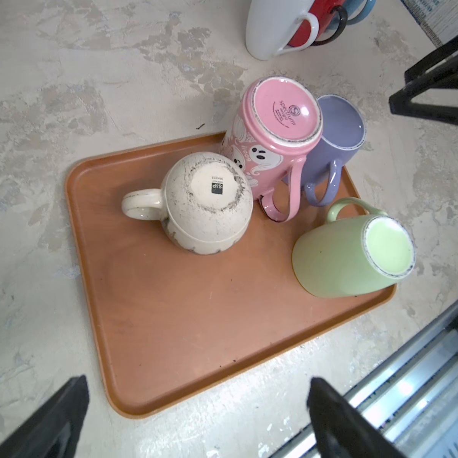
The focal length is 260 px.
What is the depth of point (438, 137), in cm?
45.6
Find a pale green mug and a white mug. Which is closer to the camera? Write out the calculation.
Pale green mug: pixel (353, 255), depth ≈ 24.3 cm
White mug: pixel (274, 16), depth ≈ 35.3 cm
Compare the depths: 24.3 < 35.3
Answer: pale green mug
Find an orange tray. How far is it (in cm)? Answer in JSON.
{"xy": [193, 317], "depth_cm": 29.0}
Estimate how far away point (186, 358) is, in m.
0.277
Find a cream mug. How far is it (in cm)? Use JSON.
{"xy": [201, 204], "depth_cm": 23.4}
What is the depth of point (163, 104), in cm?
36.8
